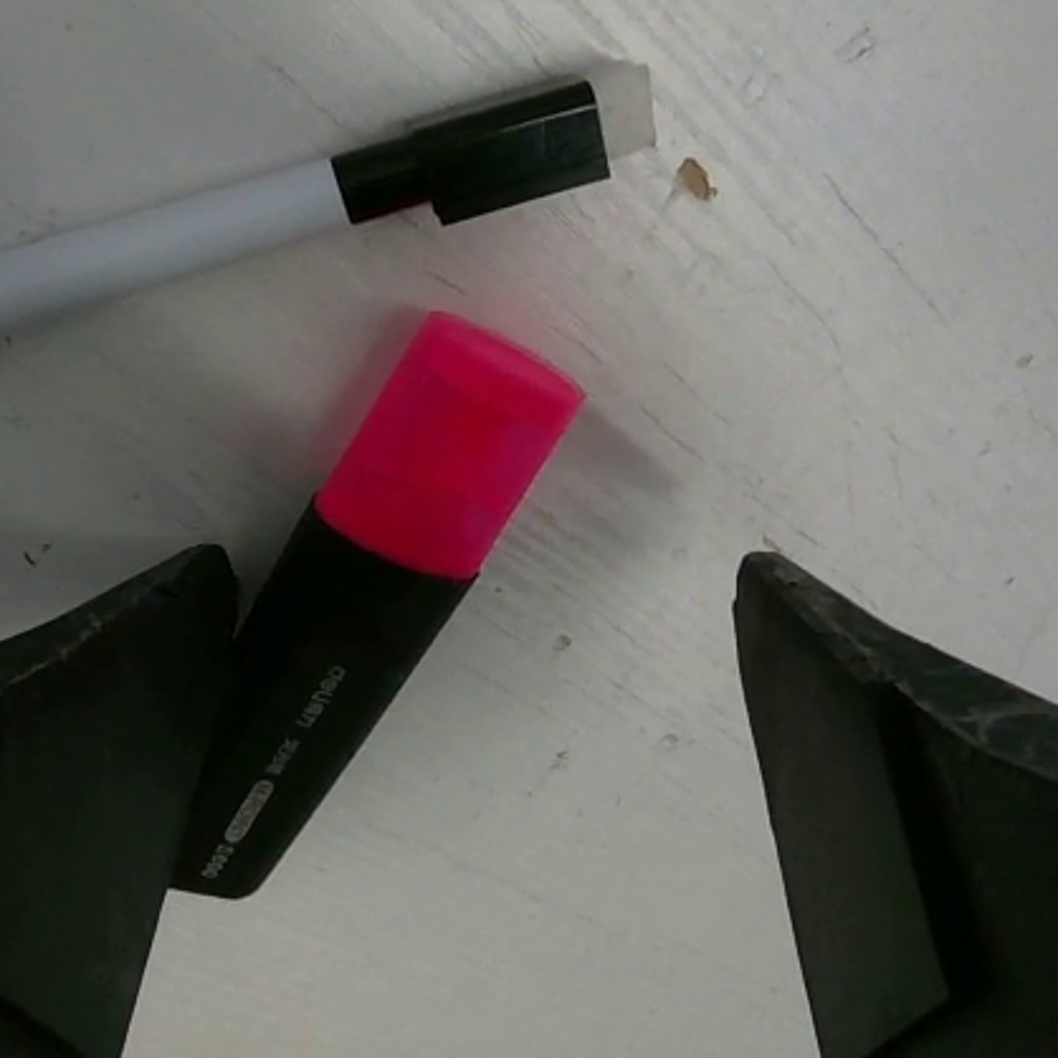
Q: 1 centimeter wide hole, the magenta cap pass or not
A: no
